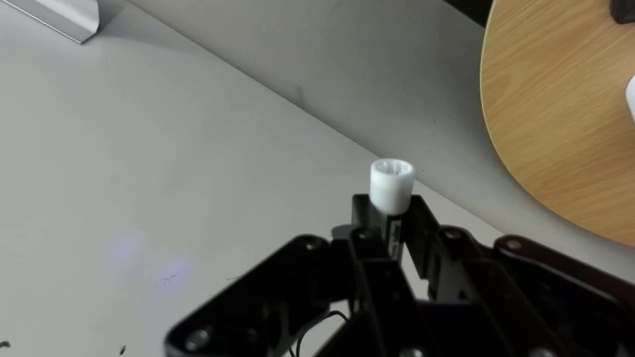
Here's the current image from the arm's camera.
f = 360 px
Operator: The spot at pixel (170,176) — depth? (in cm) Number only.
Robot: 40.9
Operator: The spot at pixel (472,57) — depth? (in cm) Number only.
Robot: 95.0
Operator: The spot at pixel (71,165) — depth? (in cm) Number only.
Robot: 36.9
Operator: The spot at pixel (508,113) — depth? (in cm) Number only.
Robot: 56.4
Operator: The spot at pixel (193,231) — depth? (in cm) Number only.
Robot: 38.6
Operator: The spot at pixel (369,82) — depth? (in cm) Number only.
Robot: 69.1
